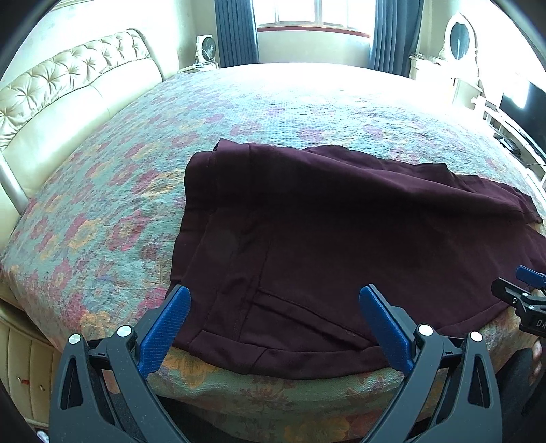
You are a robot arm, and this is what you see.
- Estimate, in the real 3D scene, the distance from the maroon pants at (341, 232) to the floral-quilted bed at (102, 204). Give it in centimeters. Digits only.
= 38.6
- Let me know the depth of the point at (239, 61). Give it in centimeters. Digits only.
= 207.0
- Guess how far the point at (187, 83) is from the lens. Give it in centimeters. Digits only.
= 88.2
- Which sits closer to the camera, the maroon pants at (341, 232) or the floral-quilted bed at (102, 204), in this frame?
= maroon pants
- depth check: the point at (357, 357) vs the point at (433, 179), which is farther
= point at (433, 179)
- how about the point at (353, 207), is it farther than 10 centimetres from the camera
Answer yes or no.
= yes
